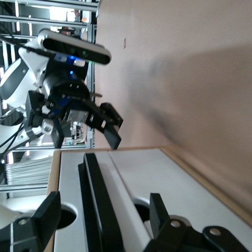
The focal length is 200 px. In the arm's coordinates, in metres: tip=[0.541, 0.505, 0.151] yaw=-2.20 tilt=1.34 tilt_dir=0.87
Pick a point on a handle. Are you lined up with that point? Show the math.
Handle: at (99, 202)
Going straight down, the gripper lands at: (106, 200)
Error right in the image ≈ -0.002 m
Error up in the image ≈ -0.003 m
Image right, in the arm's axes = (cos(yaw), sin(yaw)) = (cos(-2.20), sin(-2.20)) = (-0.589, -0.808)
Image up, in the arm's axes = (-sin(yaw), cos(yaw)) = (0.808, -0.589)
Move = error right × image right + error up × image up = -0.002 × (-0.589, -0.808) + (-0.003) × (0.808, -0.589) = (-0.001, 0.003) m
Target = tip + move = (0.541, 0.505) + (-0.001, 0.003) = (0.540, 0.508) m
Length of the move = √((-0.001)² + 0.003²) = 0.003 m
Lined up (within 0.02 m)? 0.003 < 0.02, so yes
